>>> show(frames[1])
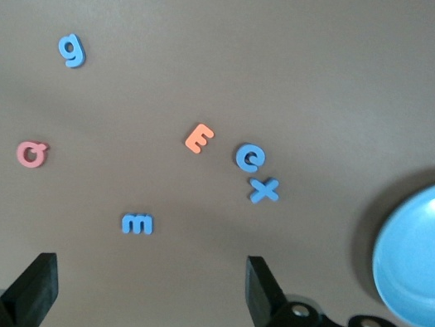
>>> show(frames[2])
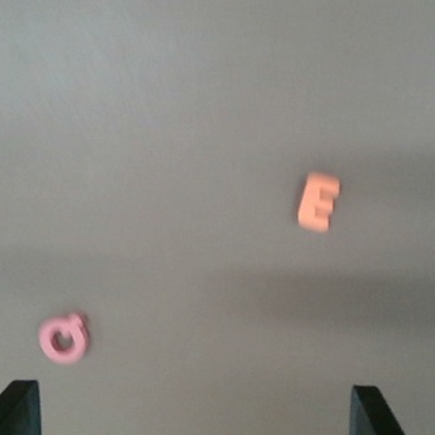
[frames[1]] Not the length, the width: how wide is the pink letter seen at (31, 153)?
Roughly 3.5cm

